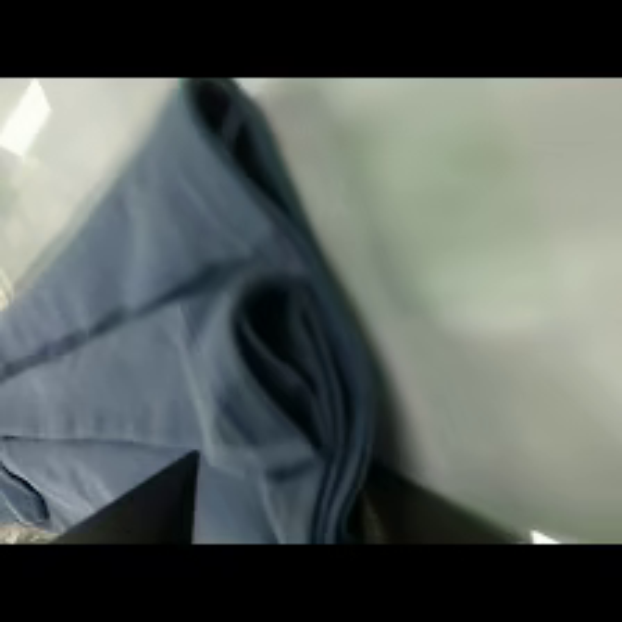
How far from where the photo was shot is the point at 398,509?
15.3cm

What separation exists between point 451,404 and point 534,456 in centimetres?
1.9

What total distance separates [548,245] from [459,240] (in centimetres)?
1.6

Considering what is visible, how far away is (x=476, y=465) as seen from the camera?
0.14 metres

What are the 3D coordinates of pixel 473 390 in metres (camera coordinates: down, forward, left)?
(0.009, 0.126, -0.040)

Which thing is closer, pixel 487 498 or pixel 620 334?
pixel 620 334

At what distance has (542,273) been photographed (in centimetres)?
10.5

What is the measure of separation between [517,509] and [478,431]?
0.063 ft

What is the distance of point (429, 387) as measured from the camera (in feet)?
0.44

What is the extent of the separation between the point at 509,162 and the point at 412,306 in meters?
0.04

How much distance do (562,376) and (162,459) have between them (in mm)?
167

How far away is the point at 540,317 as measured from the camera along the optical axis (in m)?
0.11

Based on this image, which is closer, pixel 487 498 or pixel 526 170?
pixel 526 170

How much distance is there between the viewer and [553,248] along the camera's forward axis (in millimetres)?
102

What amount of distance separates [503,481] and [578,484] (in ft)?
0.05

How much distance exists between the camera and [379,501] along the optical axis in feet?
0.53

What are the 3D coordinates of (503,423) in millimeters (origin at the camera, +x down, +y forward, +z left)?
(15, 125, -46)

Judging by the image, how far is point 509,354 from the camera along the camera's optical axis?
0.12 m

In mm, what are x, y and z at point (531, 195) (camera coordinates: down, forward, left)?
(-24, 100, -41)

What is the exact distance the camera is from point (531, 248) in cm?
10.4
